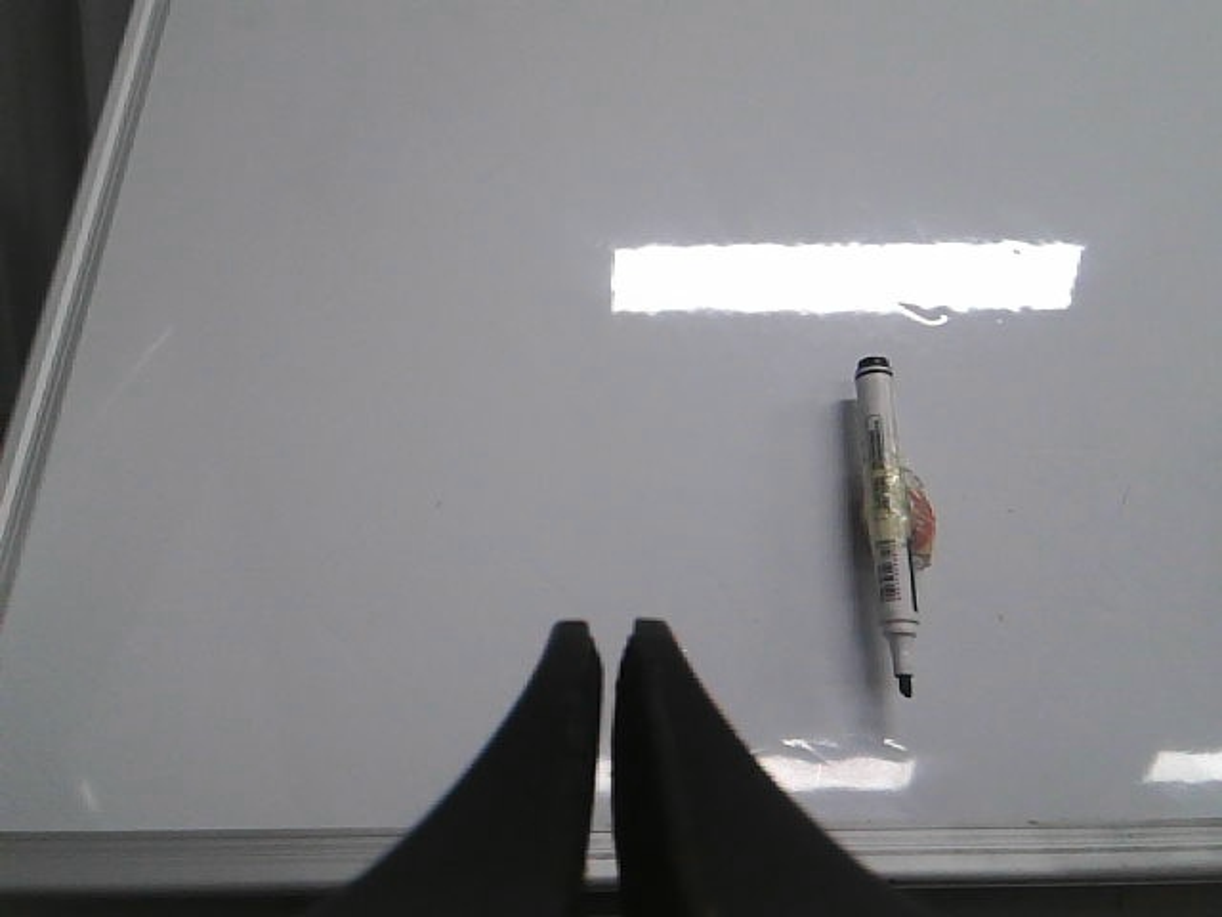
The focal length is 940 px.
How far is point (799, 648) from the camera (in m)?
0.365
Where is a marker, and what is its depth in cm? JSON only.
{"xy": [884, 486], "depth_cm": 37.1}
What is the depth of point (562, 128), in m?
0.472
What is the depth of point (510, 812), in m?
0.073
